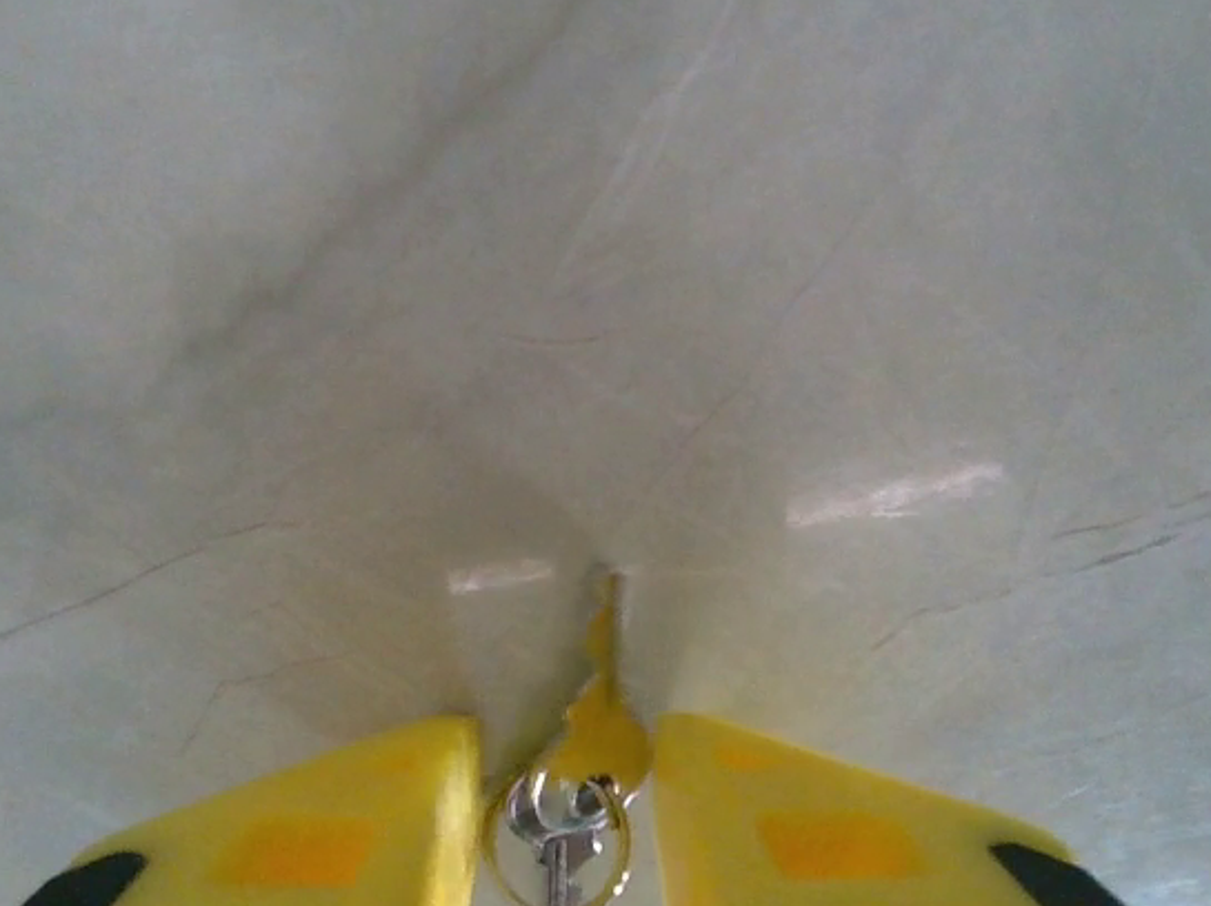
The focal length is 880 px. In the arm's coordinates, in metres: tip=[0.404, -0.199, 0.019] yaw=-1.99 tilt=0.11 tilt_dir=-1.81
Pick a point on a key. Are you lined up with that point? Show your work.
Key: pixel (603, 727)
Where the gripper would land: (563, 759)
Error right in the image ~ 0.004 m
Error up in the image ~ 0.005 m
Image right, in the arm's axes = (cos(yaw), sin(yaw)) = (cos(-1.99), sin(-1.99)) = (-0.407, -0.913)
Image up, in the arm's axes = (-sin(yaw), cos(yaw)) = (0.913, -0.407)
Move = error right * image right + error up * image up = 0.004 * (-0.407, -0.913) + 0.005 * (0.913, -0.407) = (0.003, -0.006) m
Goal = tip + move = (0.404, -0.199) + (0.003, -0.006) = (0.407, -0.205) m
Length of the move = sqrt(0.003**2 + (-0.006)**2) = 0.007 m
Lined up (within 0.02 m)? 0.007 < 0.02, so yes
